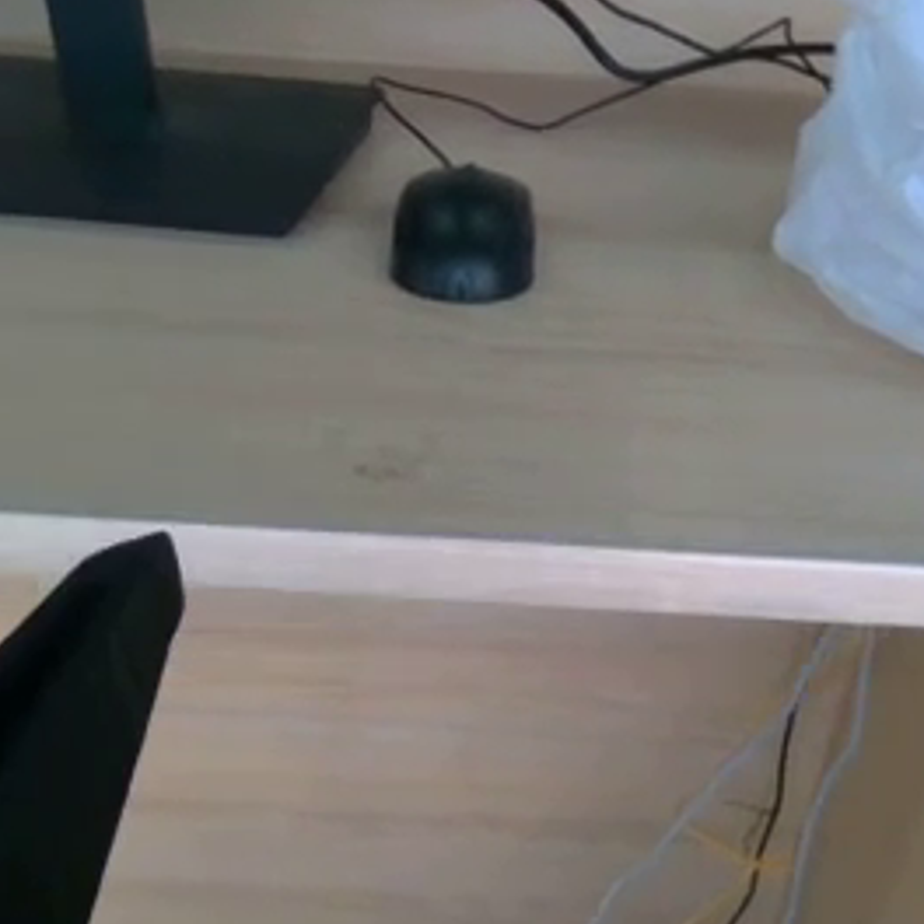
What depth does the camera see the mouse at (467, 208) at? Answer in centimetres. 37.5 cm
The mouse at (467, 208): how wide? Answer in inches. 1.8 in
